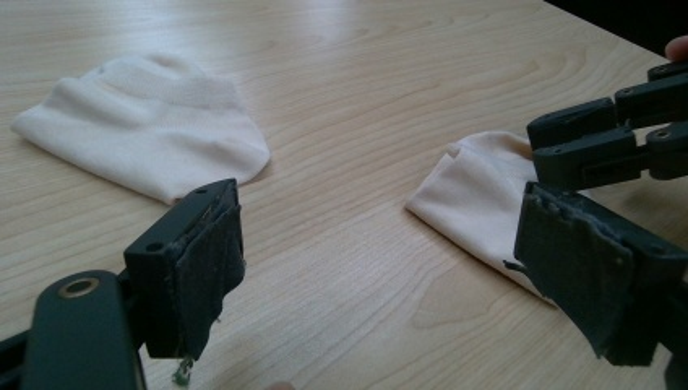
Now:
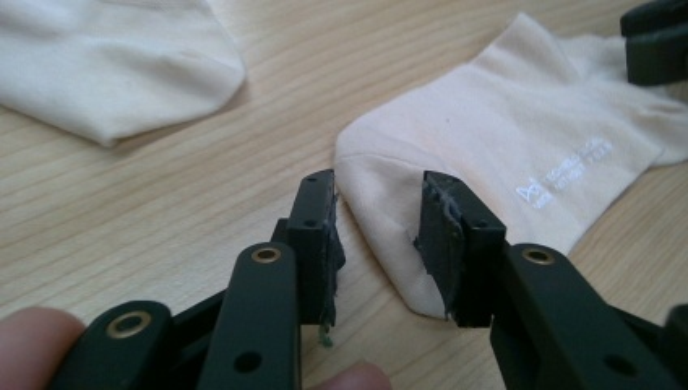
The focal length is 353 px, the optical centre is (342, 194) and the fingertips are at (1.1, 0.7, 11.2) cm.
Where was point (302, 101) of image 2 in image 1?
[312, 175]
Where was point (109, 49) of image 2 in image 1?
[175, 136]
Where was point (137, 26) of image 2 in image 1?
[192, 120]
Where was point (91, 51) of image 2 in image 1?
[162, 137]
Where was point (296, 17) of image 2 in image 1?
[307, 114]
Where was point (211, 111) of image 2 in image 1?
[245, 181]
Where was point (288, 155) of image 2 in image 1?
[301, 214]
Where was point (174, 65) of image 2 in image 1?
[220, 148]
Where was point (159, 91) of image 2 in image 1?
[208, 166]
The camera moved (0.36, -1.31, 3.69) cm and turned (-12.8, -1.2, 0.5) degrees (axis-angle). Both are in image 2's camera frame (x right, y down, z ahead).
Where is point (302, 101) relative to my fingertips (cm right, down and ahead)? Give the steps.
In image 1: (312, 175)
Lens distortion: small
Without the rotation = (312, 175) rotated by (12.8, 1.2, -0.5) degrees = (318, 94)
Disparity in x = 318 - 302 = 16 px
Pixels from centre = 318 - 342 = -24 px
Depth = (focal length * move right - pixels from centre * move ahead) / disparity = (353 * 0.36 - (-24) * 3.69) / 16 = (127.08 - (-88.56)) / 16 = 215.64 / 16 = 13.5 cm
Right of the camera = (x - centre x) * depth / focal length = (302 - 342) * 13.5 / 353 = -1.5 cm
Down from the camera = (y - centre y) * depth / focal length = (101 - 194) * 13.5 / 353 = -3.6 cm
From the fingertips = (right, down, depth) - fingertips = (-1.5, -3.6, 13.5) - (1.1, 0.7, 11.2) = (-2.6, -4.3, 2.3) cm
Between the fingers? no
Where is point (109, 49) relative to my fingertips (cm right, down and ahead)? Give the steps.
In image 1: (175, 136)
Lens distortion: small
Without the rotation = (175, 136) rotated by (12.8, 1.2, -0.5) degrees = (173, 53)
Disparity in x = 173 - 109 = 64 px
Pixels from centre = 173 - 342 = -169 px
Depth = (focal length * move right - pixels from centre * move ahead) / disparity = (353 * 0.36 - (-169) * 3.69) / 64 = (127.08 - (-623.61)) / 64 = 750.69 / 64 = 11.7 cm
Right of the camera = (x - centre x) * depth / focal length = (109 - 342) * 11.7 / 353 = -7.7 cm
Down from the camera = (y - centre y) * depth / focal length = (49 - 194) * 11.7 / 353 = -4.8 cm
From the fingertips = (right, down, depth) - fingertips = (-7.7, -4.8, 11.7) - (1.1, 0.7, 11.2) = (-8.8, -5.5, 0.5) cm
Between the fingers? no
